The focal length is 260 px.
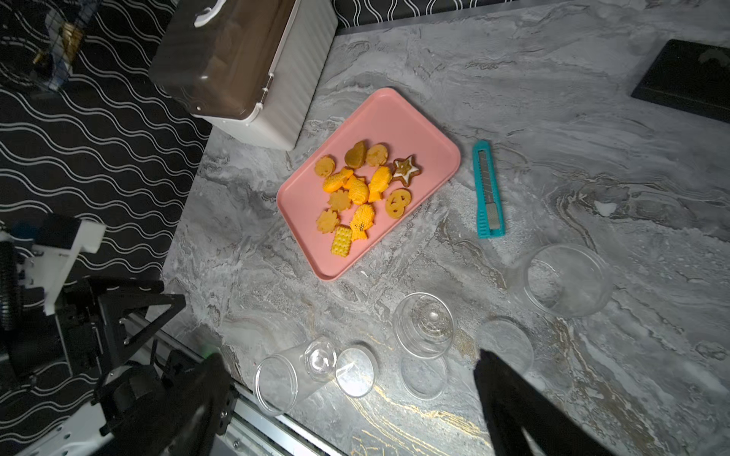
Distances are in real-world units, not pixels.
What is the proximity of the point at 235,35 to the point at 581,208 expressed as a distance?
0.537 metres

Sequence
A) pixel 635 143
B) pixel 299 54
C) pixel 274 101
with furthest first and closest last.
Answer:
pixel 299 54 > pixel 274 101 > pixel 635 143

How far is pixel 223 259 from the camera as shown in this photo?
0.553 meters

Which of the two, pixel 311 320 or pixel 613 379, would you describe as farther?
pixel 311 320

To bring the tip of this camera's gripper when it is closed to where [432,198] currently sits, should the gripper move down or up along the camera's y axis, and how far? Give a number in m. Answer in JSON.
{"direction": "up", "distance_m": 0.088}

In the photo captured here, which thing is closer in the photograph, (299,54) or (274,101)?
(274,101)

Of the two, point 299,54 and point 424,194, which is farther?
point 299,54

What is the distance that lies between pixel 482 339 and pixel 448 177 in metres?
0.220

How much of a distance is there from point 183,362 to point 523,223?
25.75 inches

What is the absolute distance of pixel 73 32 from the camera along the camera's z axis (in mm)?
390

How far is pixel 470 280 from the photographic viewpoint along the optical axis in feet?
1.188

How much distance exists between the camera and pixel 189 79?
379 mm

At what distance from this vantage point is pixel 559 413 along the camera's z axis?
0.069 m

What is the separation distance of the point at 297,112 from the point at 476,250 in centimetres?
40.9

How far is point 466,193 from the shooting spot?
39.2cm

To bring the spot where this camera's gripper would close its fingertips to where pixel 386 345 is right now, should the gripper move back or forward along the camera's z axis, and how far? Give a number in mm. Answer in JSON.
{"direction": "forward", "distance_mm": 291}

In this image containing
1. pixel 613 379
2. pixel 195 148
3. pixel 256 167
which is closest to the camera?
pixel 613 379

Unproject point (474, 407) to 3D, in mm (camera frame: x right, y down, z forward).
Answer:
(155, 220, 326)

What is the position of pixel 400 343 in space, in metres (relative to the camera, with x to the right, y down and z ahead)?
(0.067, 0.163, 0.370)

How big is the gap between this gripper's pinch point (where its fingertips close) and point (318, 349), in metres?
0.361

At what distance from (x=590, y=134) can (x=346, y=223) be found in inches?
14.61

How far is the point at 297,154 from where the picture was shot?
541mm

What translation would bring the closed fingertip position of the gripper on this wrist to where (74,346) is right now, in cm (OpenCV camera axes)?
(-27.0, 6.0, 15.0)

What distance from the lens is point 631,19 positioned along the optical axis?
0.358 meters

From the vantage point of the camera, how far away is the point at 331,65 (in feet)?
1.843

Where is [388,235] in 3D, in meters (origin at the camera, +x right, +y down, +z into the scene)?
(0.057, 0.019, 0.425)

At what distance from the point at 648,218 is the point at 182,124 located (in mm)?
924
